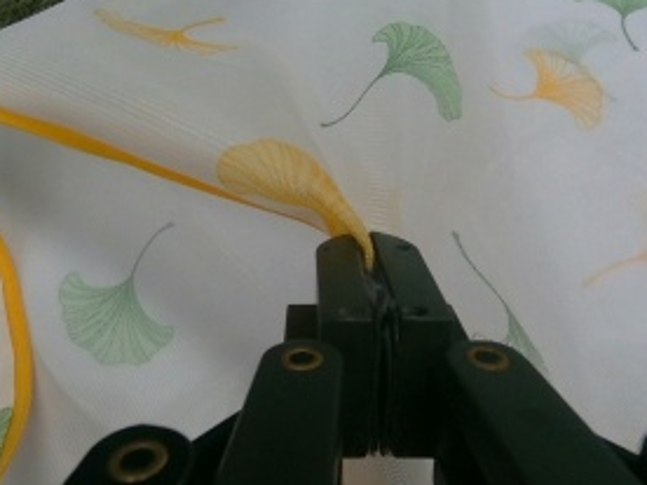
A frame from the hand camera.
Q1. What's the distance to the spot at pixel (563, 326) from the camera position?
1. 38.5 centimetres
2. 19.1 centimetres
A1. 2

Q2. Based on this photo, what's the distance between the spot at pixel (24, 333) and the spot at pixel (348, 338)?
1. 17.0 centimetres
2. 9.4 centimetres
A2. 1

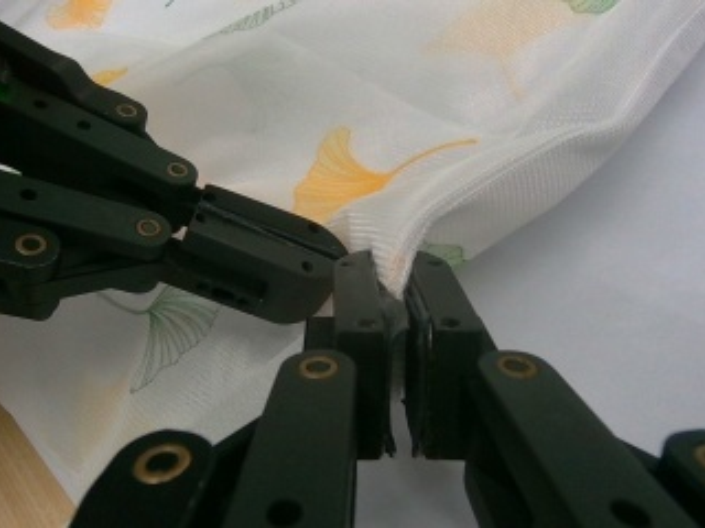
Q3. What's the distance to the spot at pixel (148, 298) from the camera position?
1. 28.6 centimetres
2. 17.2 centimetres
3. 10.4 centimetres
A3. 2

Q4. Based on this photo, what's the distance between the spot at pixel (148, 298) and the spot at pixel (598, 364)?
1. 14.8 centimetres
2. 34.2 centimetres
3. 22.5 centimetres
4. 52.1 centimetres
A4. 1

